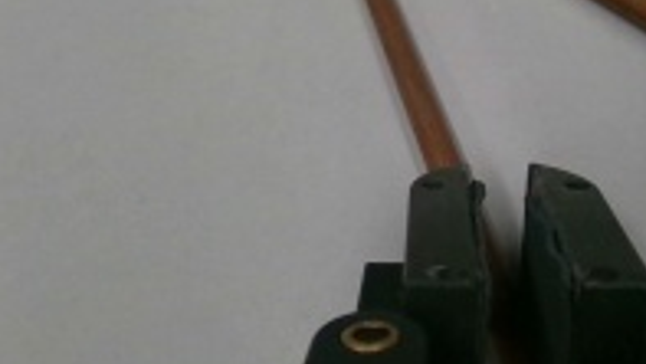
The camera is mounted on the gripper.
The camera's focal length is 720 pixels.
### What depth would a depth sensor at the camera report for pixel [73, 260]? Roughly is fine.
12 cm

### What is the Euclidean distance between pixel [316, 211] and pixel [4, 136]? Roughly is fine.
6 cm

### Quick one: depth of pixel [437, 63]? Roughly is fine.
12 cm

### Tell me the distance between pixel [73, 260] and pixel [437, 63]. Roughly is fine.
7 cm

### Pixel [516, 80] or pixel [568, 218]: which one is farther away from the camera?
pixel [516, 80]

